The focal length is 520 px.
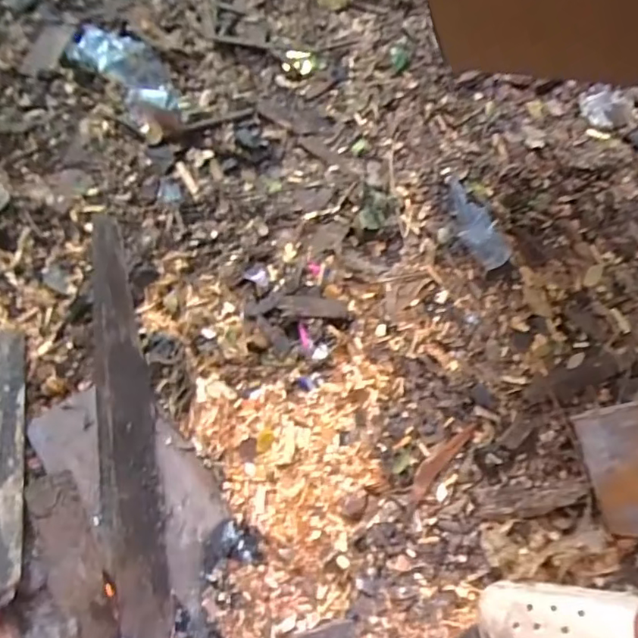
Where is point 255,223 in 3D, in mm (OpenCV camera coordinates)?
(-87, -130, 709)

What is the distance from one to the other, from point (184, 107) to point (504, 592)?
2.448ft

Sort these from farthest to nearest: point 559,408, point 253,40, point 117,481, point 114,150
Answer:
1. point 253,40
2. point 114,150
3. point 559,408
4. point 117,481

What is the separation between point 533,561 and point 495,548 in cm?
4.8

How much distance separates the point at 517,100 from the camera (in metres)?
0.778

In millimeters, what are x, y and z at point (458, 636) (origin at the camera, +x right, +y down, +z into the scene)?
(149, 341, 556)

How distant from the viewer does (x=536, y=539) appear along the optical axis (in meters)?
0.609

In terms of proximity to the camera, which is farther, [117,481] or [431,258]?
[431,258]

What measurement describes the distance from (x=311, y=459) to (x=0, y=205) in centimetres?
52.8

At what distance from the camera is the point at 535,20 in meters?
0.507

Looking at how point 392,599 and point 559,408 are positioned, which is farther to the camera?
point 559,408

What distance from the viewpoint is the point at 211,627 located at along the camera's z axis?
21.01 inches

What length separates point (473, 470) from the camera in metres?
0.629

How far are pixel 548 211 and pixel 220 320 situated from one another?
476 millimetres

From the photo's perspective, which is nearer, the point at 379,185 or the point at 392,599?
the point at 392,599

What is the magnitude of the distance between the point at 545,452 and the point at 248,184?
1.747 feet

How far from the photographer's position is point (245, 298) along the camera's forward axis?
2.221ft

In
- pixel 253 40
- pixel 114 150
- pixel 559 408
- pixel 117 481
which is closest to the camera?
pixel 117 481

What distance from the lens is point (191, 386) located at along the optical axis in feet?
2.033

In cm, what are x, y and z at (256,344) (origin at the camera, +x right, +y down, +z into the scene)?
(-7.8, 3.2, 64.7)

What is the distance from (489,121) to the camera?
77.0cm

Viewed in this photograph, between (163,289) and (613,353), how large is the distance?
58.9cm

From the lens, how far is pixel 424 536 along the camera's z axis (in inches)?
23.96
